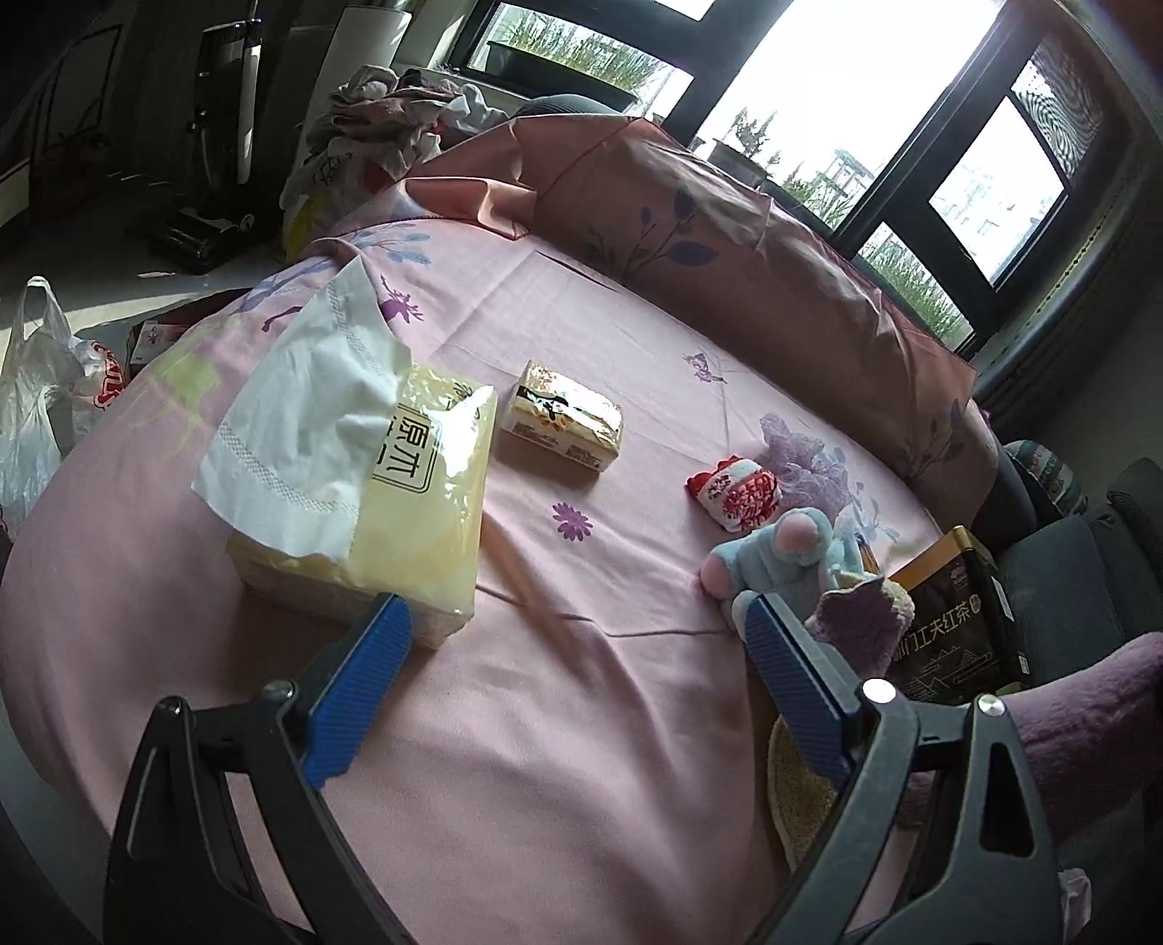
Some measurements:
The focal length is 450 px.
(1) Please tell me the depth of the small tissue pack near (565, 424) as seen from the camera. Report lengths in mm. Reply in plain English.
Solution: 269 mm.
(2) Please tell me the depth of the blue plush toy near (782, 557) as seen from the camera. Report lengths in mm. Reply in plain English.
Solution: 226 mm.
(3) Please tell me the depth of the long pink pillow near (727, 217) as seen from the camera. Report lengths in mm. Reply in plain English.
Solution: 510 mm.
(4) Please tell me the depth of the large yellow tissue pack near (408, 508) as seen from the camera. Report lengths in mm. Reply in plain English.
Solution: 150 mm.
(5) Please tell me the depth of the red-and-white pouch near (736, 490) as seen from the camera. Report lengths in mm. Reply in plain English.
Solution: 301 mm.
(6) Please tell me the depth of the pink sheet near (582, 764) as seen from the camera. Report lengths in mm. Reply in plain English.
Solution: 166 mm.
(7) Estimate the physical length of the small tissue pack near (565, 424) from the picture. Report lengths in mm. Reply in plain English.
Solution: I'd put the small tissue pack near (565, 424) at 75 mm.
